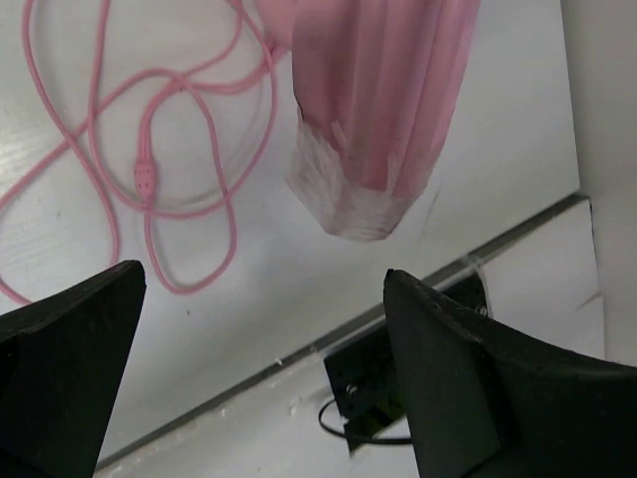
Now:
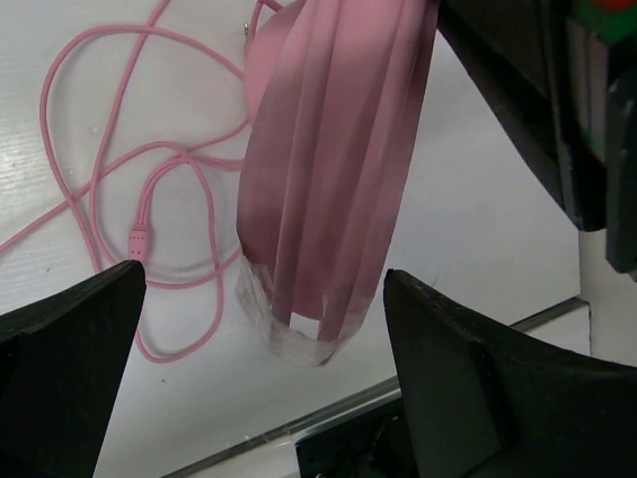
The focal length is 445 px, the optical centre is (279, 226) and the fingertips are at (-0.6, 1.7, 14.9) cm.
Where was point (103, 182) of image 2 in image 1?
[100, 117]
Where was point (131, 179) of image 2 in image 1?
[128, 112]
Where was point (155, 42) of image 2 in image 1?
out of view
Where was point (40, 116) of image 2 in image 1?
[24, 54]
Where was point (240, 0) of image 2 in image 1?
out of view
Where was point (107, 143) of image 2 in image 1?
[98, 77]
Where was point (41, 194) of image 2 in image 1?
[39, 136]
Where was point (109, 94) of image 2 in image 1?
[91, 24]
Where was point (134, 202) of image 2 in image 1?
[135, 135]
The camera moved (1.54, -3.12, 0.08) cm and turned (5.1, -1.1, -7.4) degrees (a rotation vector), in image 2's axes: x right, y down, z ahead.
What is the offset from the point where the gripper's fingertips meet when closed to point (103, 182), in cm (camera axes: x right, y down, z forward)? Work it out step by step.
Same point in image 1: (100, 117)
Lens distortion: small
Without the rotation = (100, 117) rotated by (-5.1, 1.1, 7.4) degrees = (126, 138)
Shift in y = 138 - 182 = -44 px
Pixels from centre = 138 - 226 = -88 px
Depth = (focal length * move down - pixels from centre * move ahead) / shift = (445 * (-3.12) - (-88) * 0.08) / (-44) = (-1388.4 - (-7.04)) / (-44) = -1381.36 / (-44) = 31.4 cm
Right of the camera ≈ -12.6 cm
Down from the camera ≈ -3.1 cm
From the fingertips = (right, down, depth) - fingertips = (-12.6, -3.1, 31.4) - (-0.6, 1.7, 14.9) = (-12.0, -4.8, 16.5) cm
Is that point where the fingertips would close? no
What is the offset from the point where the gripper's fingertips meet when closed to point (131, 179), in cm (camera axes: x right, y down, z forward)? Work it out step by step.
Same point in image 1: (128, 112)
Lens distortion: small
Without the rotation = (128, 112) rotated by (-5.1, 1.1, 7.4) degrees = (153, 136)
Shift in y = 136 - 179 = -43 px
Pixels from centre = 136 - 226 = -90 px
Depth = (focal length * move down - pixels from centre * move ahead) / shift = (445 * (-3.12) - (-90) * 0.08) / (-43) = (-1388.4 - (-7.2)) / (-43) = -1381.2 / (-43) = 32.1 cm
Right of the camera = (x - centre x) * depth / focal length = (131 - 279) * 32.1 / 445 = -10.7 cm
Down from the camera = (y - centre y) * depth / focal length = (179 - 226) * 32.1 / 445 = -3.4 cm
From the fingertips = (right, down, depth) - fingertips = (-10.7, -3.4, 32.1) - (-0.6, 1.7, 14.9) = (-10.1, -5.1, 17.2) cm
Is that point where the fingertips would close? no
